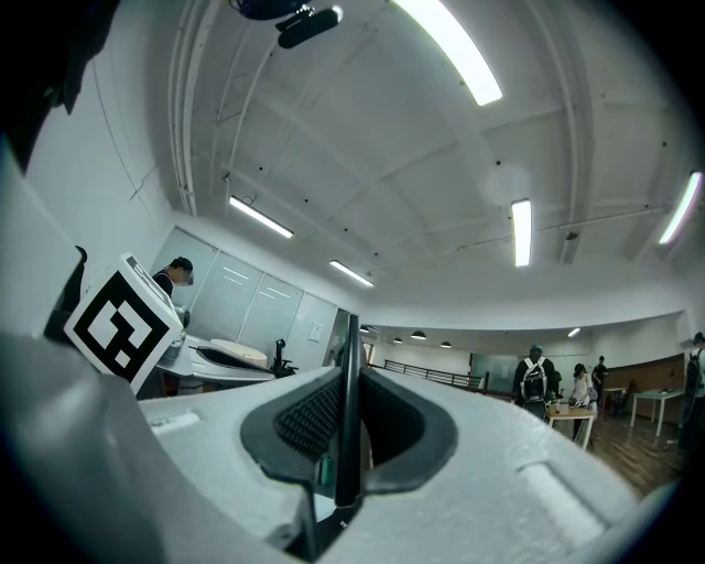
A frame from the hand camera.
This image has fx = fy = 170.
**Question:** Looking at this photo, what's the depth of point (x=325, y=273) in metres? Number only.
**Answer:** 4.41

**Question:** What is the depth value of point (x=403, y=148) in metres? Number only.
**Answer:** 1.74

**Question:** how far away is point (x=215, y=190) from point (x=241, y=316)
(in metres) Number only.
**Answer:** 2.68

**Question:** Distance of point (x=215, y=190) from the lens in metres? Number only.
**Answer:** 2.53

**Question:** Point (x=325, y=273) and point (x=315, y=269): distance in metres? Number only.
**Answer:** 0.32

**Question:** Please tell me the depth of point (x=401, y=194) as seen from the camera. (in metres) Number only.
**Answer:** 2.41

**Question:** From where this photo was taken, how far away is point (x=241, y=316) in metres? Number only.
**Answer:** 2.96

